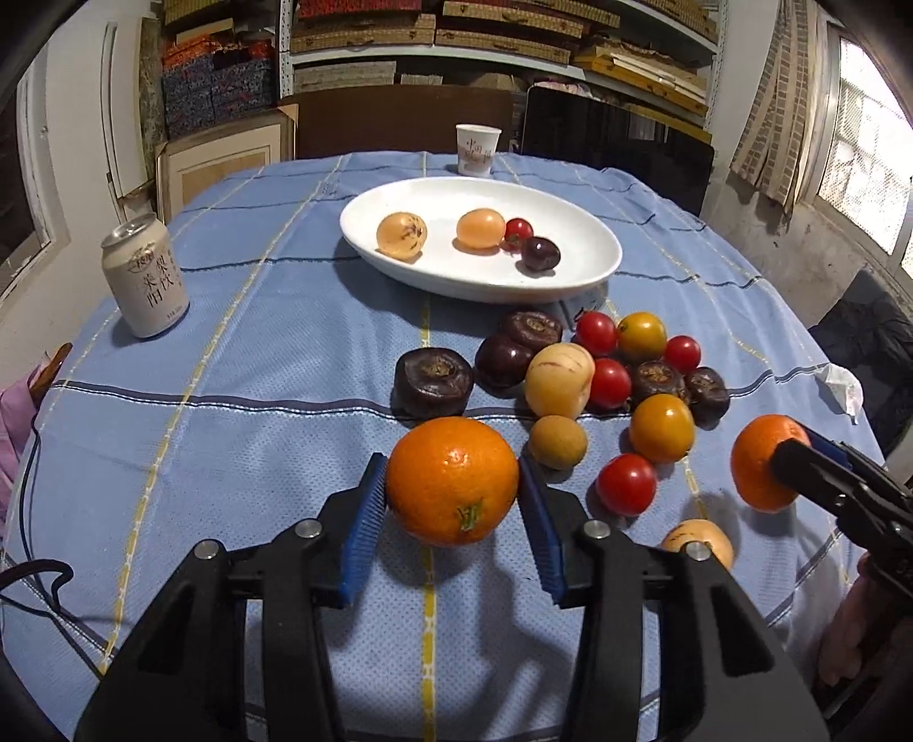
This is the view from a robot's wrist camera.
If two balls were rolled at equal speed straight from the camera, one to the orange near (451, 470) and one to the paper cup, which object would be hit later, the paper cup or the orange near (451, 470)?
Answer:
The paper cup
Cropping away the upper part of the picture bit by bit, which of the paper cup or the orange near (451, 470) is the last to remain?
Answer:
The orange
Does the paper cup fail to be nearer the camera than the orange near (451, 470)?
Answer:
Yes
